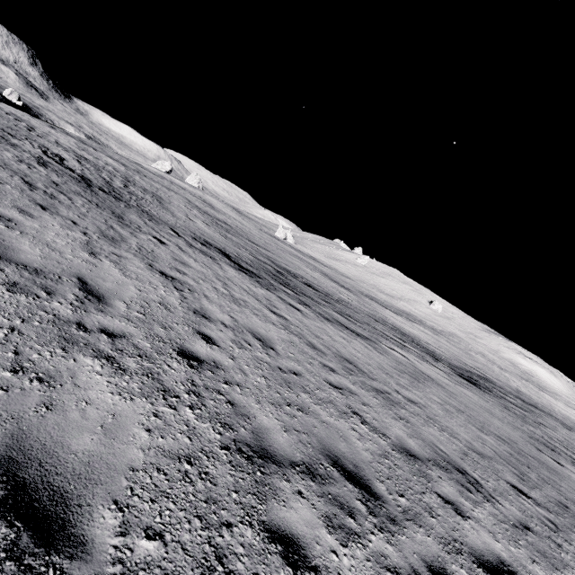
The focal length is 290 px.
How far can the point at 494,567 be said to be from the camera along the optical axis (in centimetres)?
446

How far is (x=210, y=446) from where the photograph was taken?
371 centimetres

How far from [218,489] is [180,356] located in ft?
8.20

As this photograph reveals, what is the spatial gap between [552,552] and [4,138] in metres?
23.8

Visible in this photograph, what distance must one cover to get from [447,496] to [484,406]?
44.0 ft

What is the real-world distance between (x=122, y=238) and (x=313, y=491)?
930 centimetres

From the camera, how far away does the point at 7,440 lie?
259 cm

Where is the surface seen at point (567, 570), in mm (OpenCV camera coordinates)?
(5308, 5359, 5453)

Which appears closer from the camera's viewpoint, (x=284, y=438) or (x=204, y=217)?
(x=284, y=438)

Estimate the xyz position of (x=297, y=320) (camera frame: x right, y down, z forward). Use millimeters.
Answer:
(430, 1365, 11969)

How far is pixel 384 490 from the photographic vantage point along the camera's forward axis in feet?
15.6

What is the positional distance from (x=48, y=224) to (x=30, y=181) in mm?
4177

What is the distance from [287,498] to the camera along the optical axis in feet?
11.9

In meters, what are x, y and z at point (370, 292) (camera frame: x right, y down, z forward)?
(17.05, 1.01, 58.97)

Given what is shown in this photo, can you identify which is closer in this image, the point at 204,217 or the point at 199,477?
the point at 199,477

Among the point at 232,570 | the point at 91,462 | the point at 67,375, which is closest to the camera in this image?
the point at 232,570

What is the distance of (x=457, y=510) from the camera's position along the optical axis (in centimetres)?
535

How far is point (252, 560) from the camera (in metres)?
2.75

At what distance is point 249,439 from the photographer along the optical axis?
4195 millimetres

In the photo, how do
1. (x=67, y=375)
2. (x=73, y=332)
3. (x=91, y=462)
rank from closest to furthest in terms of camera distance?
(x=91, y=462)
(x=67, y=375)
(x=73, y=332)

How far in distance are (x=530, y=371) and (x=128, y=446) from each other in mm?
80922

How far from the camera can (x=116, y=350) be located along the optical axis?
14.6 feet
